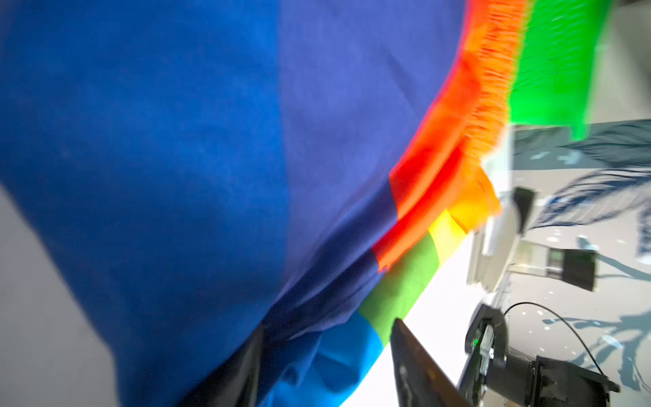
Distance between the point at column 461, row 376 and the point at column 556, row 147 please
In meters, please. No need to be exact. 0.50
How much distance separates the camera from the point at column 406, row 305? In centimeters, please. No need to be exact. 14
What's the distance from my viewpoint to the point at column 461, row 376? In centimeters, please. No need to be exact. 36
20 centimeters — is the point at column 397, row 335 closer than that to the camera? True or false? true
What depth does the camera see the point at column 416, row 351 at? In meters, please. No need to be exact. 0.07
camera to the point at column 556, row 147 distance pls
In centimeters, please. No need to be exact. 50
